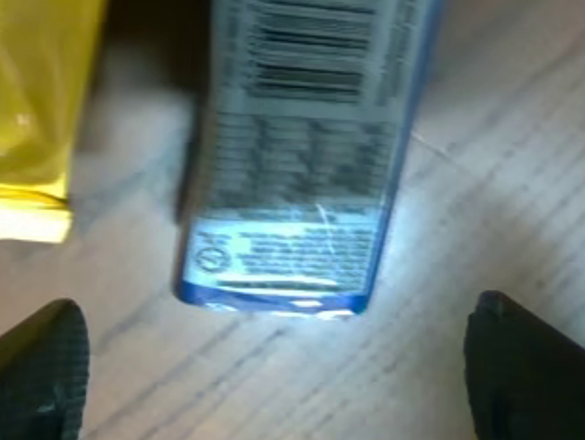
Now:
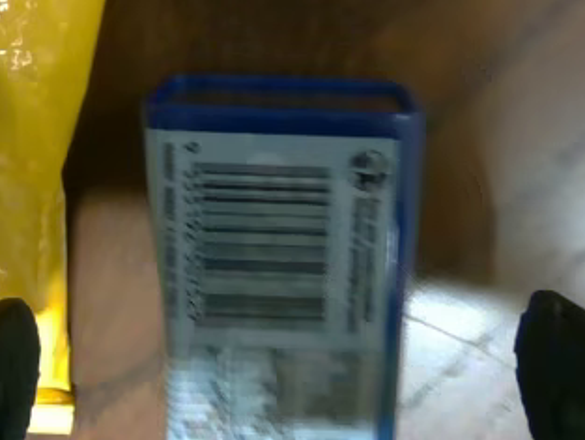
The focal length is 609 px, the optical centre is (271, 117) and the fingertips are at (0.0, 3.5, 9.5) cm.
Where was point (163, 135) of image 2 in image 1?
out of view
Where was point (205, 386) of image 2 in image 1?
[245, 155]
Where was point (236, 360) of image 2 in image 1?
[277, 130]
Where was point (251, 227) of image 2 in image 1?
[311, 1]
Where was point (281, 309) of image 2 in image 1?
[324, 82]
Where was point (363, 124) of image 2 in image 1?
out of view
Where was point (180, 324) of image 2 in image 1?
[232, 94]
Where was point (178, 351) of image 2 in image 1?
[227, 120]
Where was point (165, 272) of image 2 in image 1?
[225, 44]
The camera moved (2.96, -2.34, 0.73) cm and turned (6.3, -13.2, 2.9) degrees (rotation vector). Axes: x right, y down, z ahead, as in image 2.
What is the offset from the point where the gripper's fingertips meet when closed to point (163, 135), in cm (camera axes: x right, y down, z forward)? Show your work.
Match in image 1: out of view, so can't triangulate
Estimated depth ~ 8.2 cm
Right of the camera = (x - centre x) * depth / focal length = (163 - 271) * 8.2 / 609 = -1.5 cm
Down from the camera = (y - centre y) * depth / focal length = (135 - 117) * 8.2 / 609 = 0.2 cm
Offset = (right, down, depth) - fingertips = (-1.5, 0.2, 8.2) - (0.0, 3.5, 9.5) = (-1.5, -3.3, -1.3) cm
Between the fingers? no
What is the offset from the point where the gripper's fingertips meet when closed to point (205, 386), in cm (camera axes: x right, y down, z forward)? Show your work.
Match in image 1: (245, 155)
Lens distortion: small
Corrected for the turn = (245, 155) rotated by (-6.3, 13.2, -2.9) degrees = (391, 222)
Parallax in x = 391 - 205 = 186 px
Pixels from centre = 391 - 271 = 120 px
Depth = (focal length * move right - pixels from centre * move ahead) / parallax = (609 * 2.96 - 120 * 0.73) / 186 = (1802.64 - 87.6) / 186 = 1715.04 / 186 = 9.2 cm
Right of the camera = (x - centre x) * depth / focal length = (205 - 271) * 9.2 / 609 = -1.0 cm
Down from the camera = (y - centre y) * depth / focal length = (386 - 117) * 9.2 / 609 = 4.1 cm
Offset = (right, down, depth) - fingertips = (-1.0, 4.1, 9.2) - (0.0, 3.5, 9.5) = (-1.0, 0.6, -0.3) cm
Between the fingers? yes
